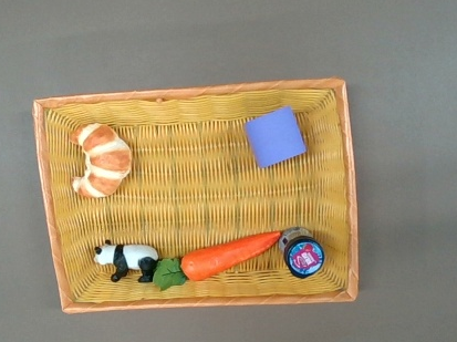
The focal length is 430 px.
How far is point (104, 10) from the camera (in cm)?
58.5
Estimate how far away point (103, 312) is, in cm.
64.2
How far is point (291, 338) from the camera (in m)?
0.633
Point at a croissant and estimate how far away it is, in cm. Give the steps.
Pixel: (107, 153)
Edges: (99, 124), (103, 196)
Size in pixels = sqrt((103 - 99)**2 + (196 - 124)**2) = 72 px
Physical size ~ 9.6 cm
Distance from the camera = focal length * physical size / size in pixels = 430 * 9.6 / 72 = 57.3 cm
